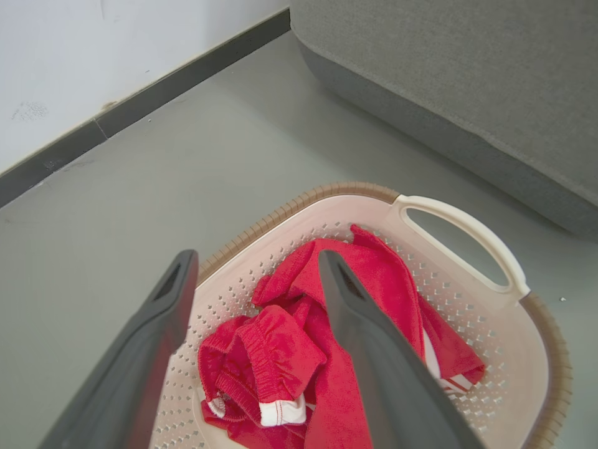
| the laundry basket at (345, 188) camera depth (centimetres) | 28.1 |
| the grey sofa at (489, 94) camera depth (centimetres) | 33.4 |
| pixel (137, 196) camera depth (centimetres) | 47.0 |
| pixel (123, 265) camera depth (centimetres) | 40.8 |
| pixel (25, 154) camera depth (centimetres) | 44.6 |
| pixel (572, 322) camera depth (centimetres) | 39.2 |
